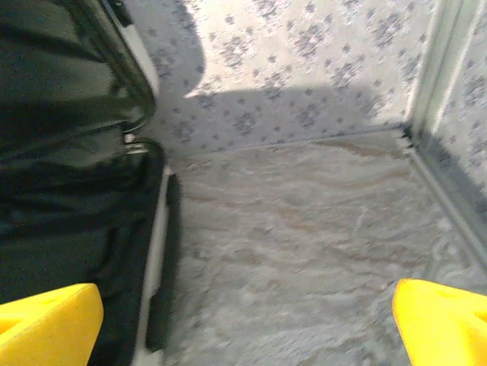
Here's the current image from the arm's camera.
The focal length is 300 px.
> Tell me how far the end effector's fingertips are from the luggage.
42.2 cm
